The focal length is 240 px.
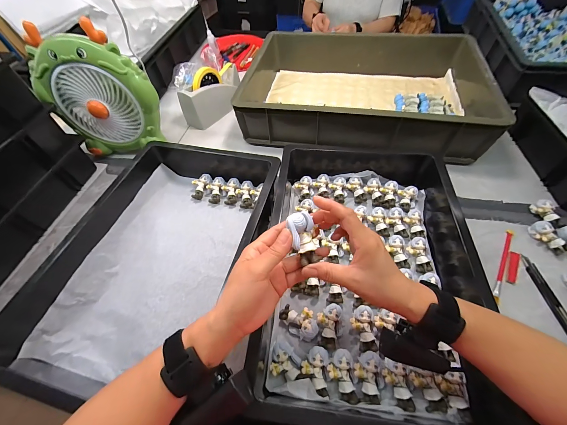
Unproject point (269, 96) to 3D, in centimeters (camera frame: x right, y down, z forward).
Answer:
(-4.4, -36.1, 75.3)

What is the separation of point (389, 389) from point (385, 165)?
43.2 cm

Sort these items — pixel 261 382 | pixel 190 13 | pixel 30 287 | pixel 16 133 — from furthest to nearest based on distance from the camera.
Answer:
pixel 190 13, pixel 16 133, pixel 30 287, pixel 261 382

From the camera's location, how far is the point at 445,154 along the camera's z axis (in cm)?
55.0

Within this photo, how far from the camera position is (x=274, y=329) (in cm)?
37.0

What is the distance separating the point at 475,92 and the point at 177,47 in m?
0.918

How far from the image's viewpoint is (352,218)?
0.870 feet

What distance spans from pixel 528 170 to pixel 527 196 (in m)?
0.077

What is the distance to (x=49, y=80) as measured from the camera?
501 mm

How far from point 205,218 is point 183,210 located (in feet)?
0.181

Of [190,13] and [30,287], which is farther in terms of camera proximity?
[190,13]

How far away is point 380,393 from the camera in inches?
13.06

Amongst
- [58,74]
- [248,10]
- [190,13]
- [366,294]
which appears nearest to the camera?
[366,294]

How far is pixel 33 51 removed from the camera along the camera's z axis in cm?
46.9

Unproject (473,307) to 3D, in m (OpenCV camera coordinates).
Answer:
(0.206, 0.103, 0.263)

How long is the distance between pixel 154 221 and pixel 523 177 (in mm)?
800

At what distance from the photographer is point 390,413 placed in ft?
1.013

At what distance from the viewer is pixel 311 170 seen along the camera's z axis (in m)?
0.560

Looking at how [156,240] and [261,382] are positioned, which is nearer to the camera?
[261,382]

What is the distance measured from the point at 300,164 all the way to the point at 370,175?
15.9 cm

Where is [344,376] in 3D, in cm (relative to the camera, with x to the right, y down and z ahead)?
(8.3, 22.4, 33.0)

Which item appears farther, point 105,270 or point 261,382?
point 105,270

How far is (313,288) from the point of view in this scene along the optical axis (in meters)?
0.413
